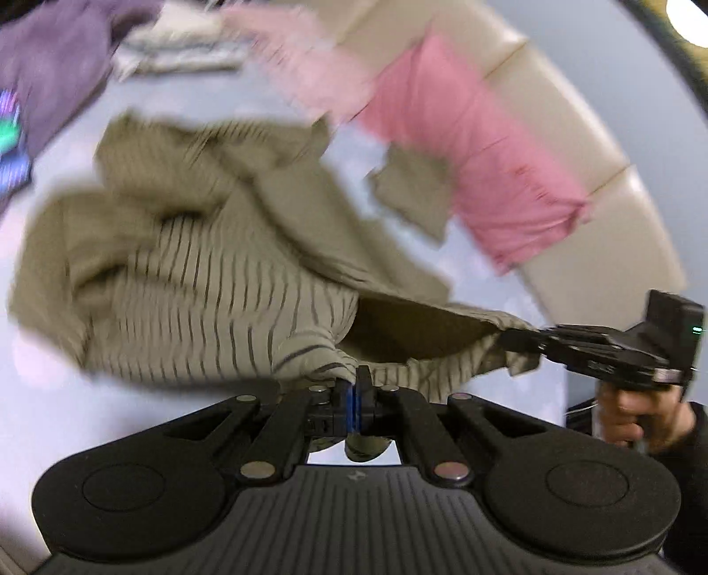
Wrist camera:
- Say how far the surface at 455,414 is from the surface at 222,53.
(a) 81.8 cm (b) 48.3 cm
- (a)
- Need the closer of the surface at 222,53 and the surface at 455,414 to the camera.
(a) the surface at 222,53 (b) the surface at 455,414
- (b)
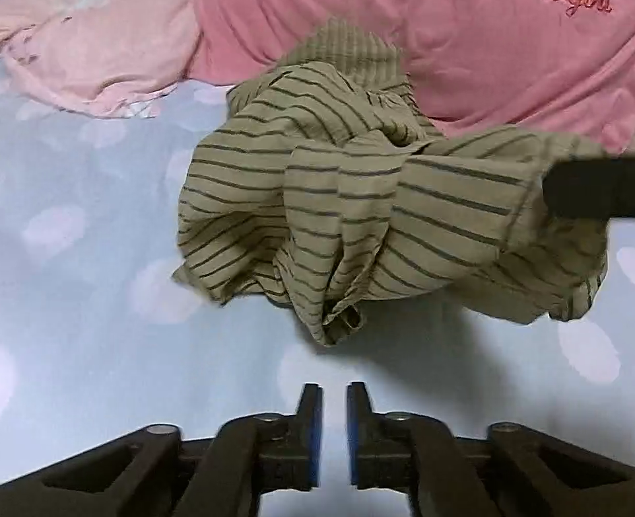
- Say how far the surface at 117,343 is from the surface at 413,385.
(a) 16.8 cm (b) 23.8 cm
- (b)
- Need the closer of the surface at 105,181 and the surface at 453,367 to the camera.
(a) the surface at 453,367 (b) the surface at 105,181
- (a)
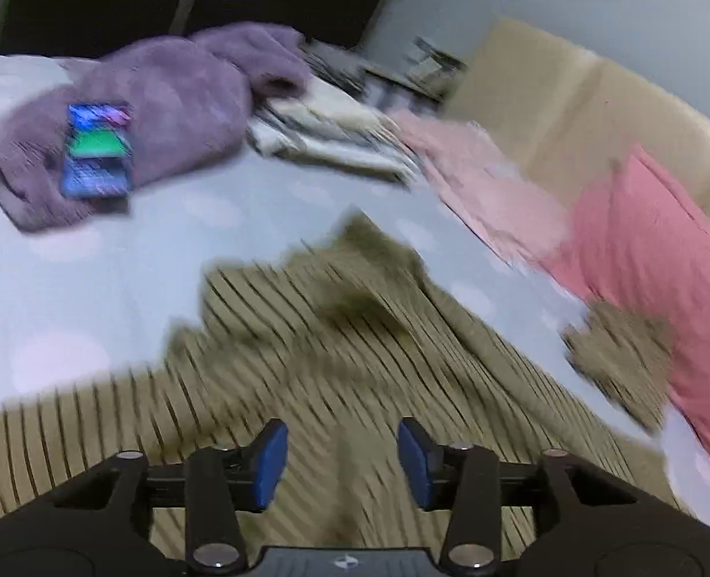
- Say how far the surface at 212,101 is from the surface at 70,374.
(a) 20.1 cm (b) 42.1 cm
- (b)
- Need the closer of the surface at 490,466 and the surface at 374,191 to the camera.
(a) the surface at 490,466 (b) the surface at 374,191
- (a)
